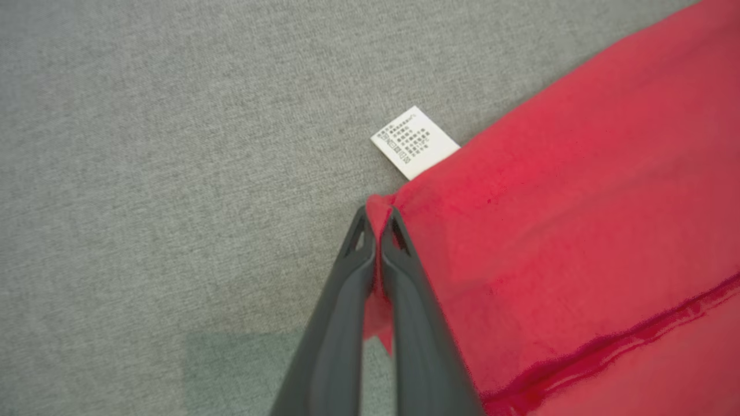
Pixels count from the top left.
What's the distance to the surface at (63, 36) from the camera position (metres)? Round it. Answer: approx. 0.13 metres
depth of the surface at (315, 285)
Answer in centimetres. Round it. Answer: approx. 12 centimetres
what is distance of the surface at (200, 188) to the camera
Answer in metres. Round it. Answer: approx. 0.13 metres
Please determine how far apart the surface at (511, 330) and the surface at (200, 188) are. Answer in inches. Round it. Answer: approx. 6 inches
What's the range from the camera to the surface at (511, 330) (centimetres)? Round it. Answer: approx. 13 centimetres
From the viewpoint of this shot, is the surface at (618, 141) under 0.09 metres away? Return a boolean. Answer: false
